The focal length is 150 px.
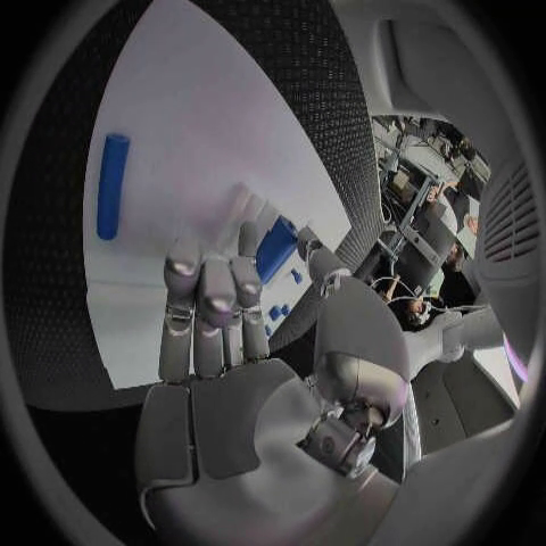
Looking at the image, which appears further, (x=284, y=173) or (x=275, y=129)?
(x=284, y=173)

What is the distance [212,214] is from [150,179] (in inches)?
2.14

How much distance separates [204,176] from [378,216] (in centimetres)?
50.6

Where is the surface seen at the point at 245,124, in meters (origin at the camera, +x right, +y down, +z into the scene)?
(-0.017, -0.086, 0.090)

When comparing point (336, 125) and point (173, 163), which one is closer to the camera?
point (173, 163)

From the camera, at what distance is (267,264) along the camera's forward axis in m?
0.153

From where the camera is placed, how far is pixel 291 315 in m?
0.430

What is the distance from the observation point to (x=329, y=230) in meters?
0.251

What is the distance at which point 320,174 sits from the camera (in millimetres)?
161

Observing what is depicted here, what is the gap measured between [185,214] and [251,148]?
0.066 m

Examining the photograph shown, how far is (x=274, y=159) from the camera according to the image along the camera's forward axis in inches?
4.78

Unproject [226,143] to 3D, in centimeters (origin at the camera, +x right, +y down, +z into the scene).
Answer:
(-3.0, -7.4, 9.3)

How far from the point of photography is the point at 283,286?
265 millimetres

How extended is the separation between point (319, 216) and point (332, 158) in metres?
0.069

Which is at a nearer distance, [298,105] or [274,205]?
[298,105]

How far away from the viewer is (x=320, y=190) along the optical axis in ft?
0.583

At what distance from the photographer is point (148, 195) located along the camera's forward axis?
0.080 metres
